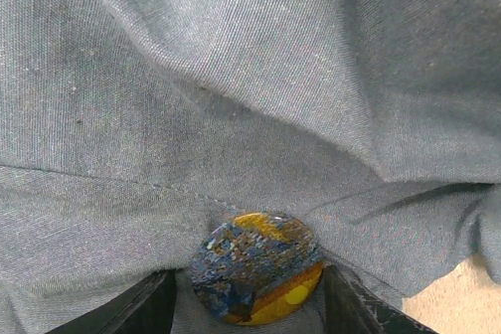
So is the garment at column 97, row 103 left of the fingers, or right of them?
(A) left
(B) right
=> A
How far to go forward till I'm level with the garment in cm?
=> 0.7 cm
